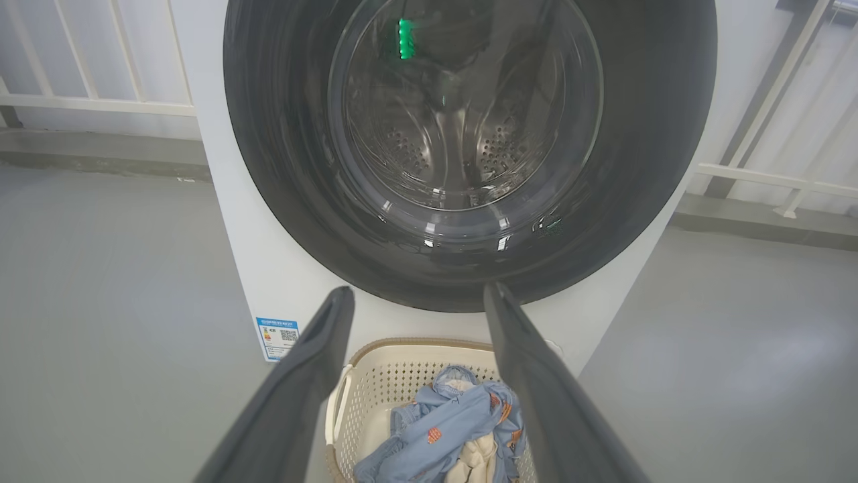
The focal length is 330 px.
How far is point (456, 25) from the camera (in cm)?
32.5
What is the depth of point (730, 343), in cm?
73.4
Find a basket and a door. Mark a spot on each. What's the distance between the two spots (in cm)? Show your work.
Basket: at (395, 382), depth ≈ 53.4 cm
Door: at (637, 168), depth ≈ 34.2 cm
Difference in the image plane ≈ 40.9 cm
Depth difference = 53.4 − 34.2 = 19.2 cm
Distance = √(difference in the image plane² + depth difference²) = √(40.9² + 19.2²) = 45.2 cm
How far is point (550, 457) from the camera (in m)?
0.06
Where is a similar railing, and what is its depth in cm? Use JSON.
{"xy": [94, 102], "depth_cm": 101.5}
